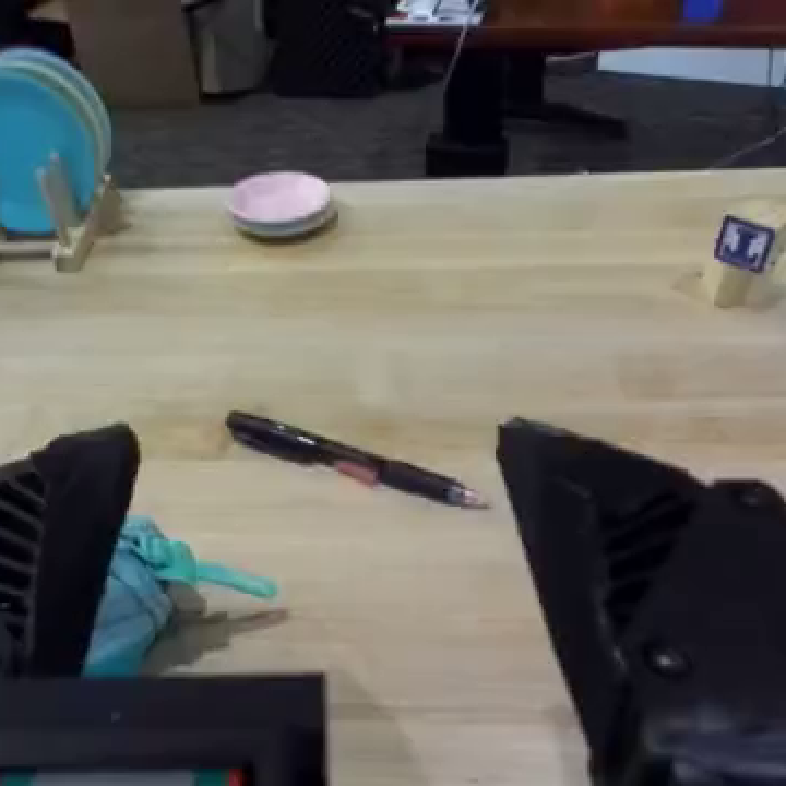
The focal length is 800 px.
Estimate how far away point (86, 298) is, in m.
0.55
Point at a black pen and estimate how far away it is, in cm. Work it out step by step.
Location: (282, 439)
Edges: (227, 424), (485, 505)
Apparent span = sqrt((485 - 227)^2 + (505 - 424)^2) = 270 px
Actual span ≈ 14.0 cm
Depth = focal length * actual span / apparent span = 800 * 14.0 / 270 = 41.5 cm
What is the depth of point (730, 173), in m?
0.61
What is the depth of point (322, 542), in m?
0.37
